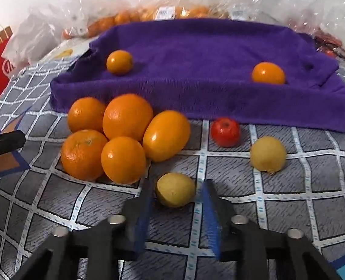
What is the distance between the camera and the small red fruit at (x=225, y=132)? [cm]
about 13.7 centimetres
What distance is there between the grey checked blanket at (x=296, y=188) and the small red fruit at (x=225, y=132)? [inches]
about 2.7 inches
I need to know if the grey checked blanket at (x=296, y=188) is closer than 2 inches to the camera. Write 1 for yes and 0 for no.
0
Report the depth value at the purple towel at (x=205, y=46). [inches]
about 10.2 inches
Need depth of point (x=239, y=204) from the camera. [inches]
about 4.4 inches
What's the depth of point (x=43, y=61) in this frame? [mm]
about 343 millimetres
